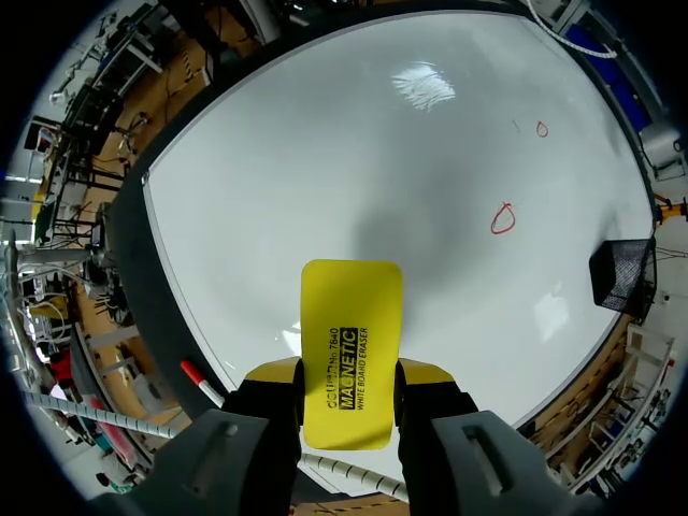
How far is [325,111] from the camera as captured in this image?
0.19 m

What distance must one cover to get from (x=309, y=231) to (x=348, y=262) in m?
0.11

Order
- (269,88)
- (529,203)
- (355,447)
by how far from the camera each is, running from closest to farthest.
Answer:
(355,447) → (529,203) → (269,88)

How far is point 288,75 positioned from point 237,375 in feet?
1.17

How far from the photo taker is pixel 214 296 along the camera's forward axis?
0.21m

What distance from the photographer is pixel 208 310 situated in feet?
0.70

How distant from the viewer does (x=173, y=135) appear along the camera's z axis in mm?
215

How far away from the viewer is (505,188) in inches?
6.97

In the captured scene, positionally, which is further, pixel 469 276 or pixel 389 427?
pixel 469 276

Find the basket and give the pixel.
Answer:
(624, 280)

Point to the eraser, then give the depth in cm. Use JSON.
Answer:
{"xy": [350, 344], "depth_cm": 9.6}

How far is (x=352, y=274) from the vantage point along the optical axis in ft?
0.33

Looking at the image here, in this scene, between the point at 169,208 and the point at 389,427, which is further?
the point at 169,208

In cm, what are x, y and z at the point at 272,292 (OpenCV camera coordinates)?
(-7.2, 2.8, 20.4)

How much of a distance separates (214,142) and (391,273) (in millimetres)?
255

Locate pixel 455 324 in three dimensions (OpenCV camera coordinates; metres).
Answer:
(0.097, 0.056, 0.188)

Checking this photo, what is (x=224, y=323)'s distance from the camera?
0.21 metres

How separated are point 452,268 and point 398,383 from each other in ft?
0.43

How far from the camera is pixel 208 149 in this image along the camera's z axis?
208 millimetres
